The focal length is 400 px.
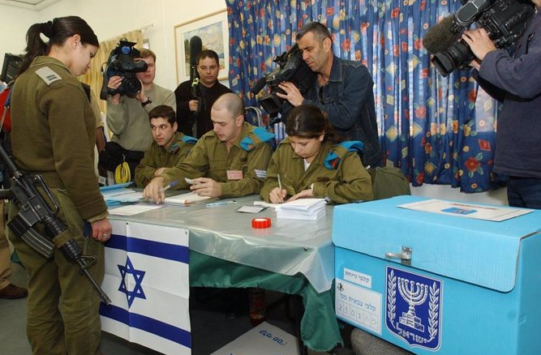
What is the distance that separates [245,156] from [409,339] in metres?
1.43

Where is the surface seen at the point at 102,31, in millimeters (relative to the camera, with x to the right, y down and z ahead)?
(-1986, -1732, 4723)

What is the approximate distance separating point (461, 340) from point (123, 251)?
3.72ft

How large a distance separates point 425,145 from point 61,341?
210 cm

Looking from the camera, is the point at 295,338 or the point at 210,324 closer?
the point at 295,338

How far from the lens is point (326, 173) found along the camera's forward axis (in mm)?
1750

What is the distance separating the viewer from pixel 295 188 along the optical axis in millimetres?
1815

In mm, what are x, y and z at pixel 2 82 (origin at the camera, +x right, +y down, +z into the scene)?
(-1754, -623, 2611)

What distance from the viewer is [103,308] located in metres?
1.54

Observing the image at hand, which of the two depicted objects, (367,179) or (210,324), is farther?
(210,324)

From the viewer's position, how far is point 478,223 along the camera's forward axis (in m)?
0.81

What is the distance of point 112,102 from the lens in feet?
8.02

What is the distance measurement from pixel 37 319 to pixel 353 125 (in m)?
1.59

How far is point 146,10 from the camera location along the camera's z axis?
4169 millimetres

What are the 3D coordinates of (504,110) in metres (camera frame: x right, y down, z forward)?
(0.75, -0.21, 1.27)

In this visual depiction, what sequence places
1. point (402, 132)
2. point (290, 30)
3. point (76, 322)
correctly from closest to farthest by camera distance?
point (76, 322) → point (402, 132) → point (290, 30)

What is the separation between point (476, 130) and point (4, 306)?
293 centimetres

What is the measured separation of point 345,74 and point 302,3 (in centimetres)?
110

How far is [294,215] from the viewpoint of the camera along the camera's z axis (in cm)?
135

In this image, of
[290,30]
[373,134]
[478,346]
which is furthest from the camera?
[290,30]

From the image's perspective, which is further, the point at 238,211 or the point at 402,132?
the point at 402,132

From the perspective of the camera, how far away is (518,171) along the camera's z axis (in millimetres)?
1200

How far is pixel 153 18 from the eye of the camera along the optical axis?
4.11 m
